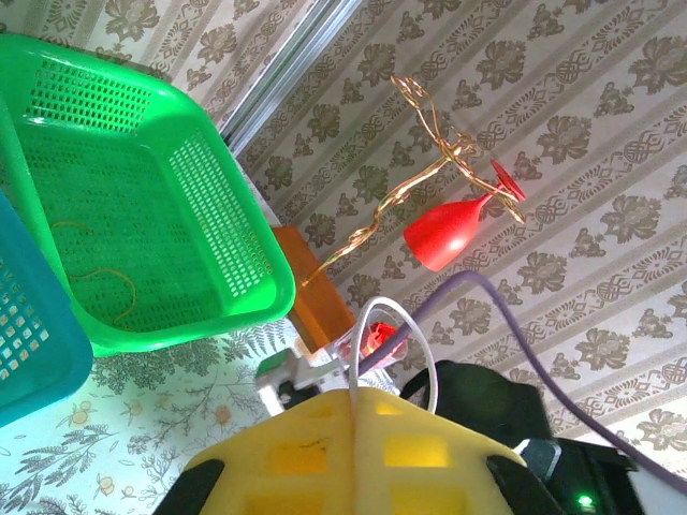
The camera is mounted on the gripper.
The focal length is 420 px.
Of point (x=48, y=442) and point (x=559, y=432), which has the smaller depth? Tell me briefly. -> Point (x=48, y=442) sits closer.
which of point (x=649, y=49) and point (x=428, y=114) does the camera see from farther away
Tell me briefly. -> That's point (x=428, y=114).
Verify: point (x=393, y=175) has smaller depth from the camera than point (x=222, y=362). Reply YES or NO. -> NO
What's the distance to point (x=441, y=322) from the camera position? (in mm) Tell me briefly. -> Roughly 715 millimeters from the viewpoint.
